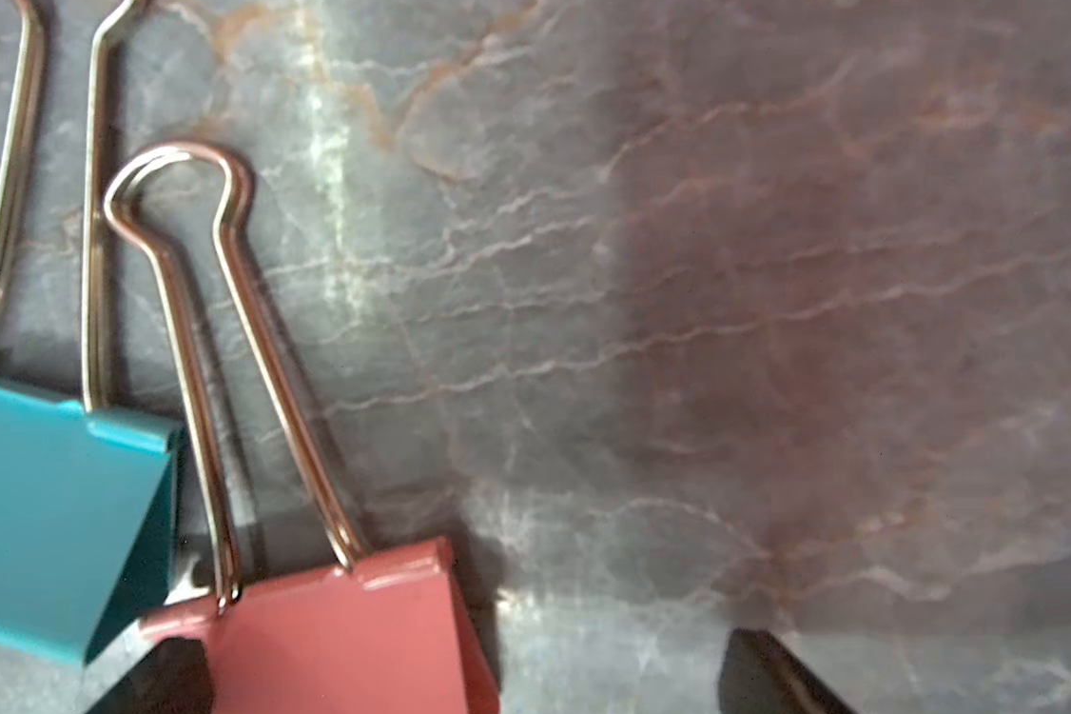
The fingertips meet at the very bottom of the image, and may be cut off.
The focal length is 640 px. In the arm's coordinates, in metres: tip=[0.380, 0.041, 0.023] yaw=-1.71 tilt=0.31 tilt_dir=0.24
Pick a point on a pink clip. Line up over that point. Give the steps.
Pink clip: pixel (345, 702)
Going straight down, the gripper lands at: (459, 680)
Offset right in the picture ≈ -0.018 m
Offset up in the picture ≈ -0.004 m
Picture right, in the arm's axes = (cos(yaw), sin(yaw)) = (cos(-1.71), sin(-1.71)) = (-0.139, -0.990)
Picture up, in the arm's axes = (-sin(yaw), cos(yaw)) = (0.990, -0.139)
Move = offset right × picture right + offset up × picture up = -0.018 × (-0.139, -0.990) + (-0.004) × (0.990, -0.139) = (-0.001, 0.018) m
Goal = tip + move = (0.380, 0.041) + (-0.001, 0.018) = (0.379, 0.059) m
Length of the move = √((-0.001)² + 0.018²) = 0.018 m
Lined up to begin with (within 0.02 m)? 0.018 < 0.02, so yes
